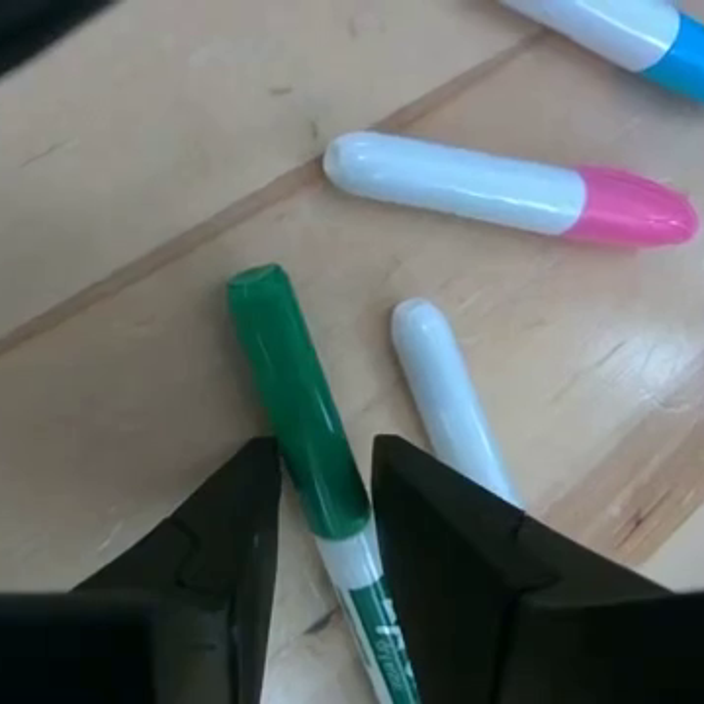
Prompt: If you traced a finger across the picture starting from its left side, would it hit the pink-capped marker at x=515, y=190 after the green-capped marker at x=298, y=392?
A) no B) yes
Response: B

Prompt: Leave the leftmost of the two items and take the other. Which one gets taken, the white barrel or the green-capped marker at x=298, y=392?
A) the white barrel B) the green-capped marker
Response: A

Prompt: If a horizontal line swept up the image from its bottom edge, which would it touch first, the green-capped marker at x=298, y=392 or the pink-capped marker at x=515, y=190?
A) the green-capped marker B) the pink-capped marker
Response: A

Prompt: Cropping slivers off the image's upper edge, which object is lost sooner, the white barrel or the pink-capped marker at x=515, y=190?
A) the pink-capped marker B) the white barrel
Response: A

